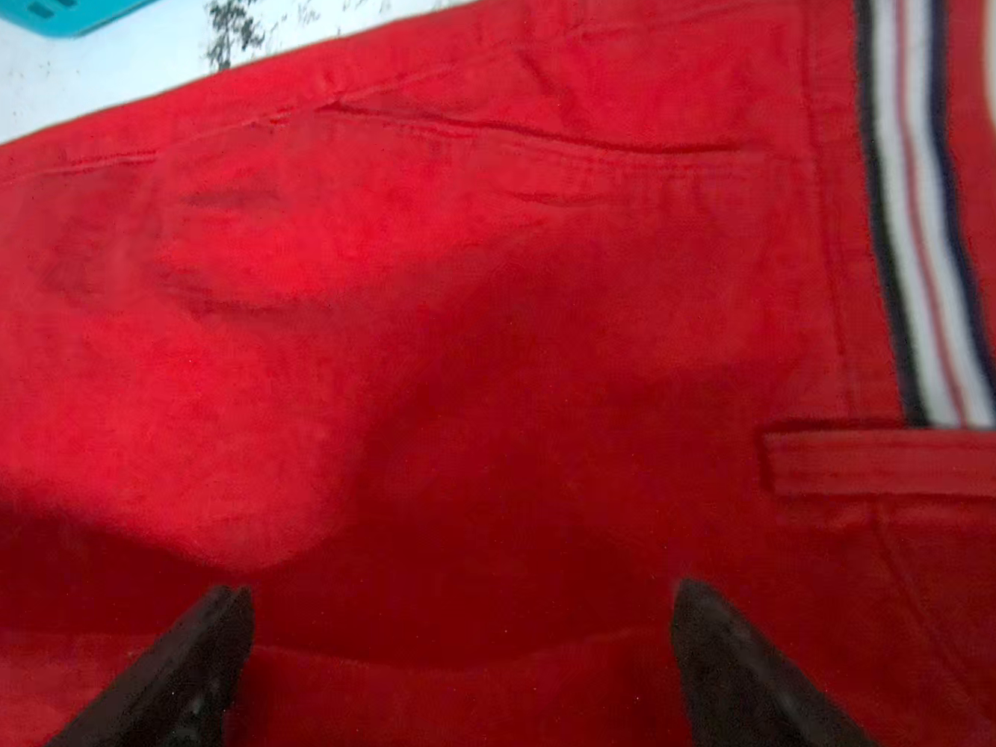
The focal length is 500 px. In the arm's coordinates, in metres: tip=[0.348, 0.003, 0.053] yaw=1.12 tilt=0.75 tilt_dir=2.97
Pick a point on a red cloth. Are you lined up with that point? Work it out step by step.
Red cloth: at (412, 329)
Where the gripper would land if lowered straight down: (488, 572)
Offset right in the image ≈ -0.020 m
Offset up in the image ≈ 0.057 m
Image right, in the arm's axes = (cos(yaw), sin(yaw)) = (cos(1.12), sin(1.12)) = (0.436, 0.900)
Image up, in the arm's axes = (-sin(yaw), cos(yaw)) = (-0.900, 0.436)
Move = offset right × image right + offset up × image up = -0.020 × (0.436, 0.900) + 0.057 × (-0.900, 0.436) = (-0.060, 0.007) m
Goal = tip + move = (0.348, 0.003) + (-0.060, 0.007) = (0.288, 0.010) m
Distance to move = √((-0.060)² + 0.007²) = 0.060 m
Lined up (within 0.02 m)? 0.060 ≥ 0.02, so no
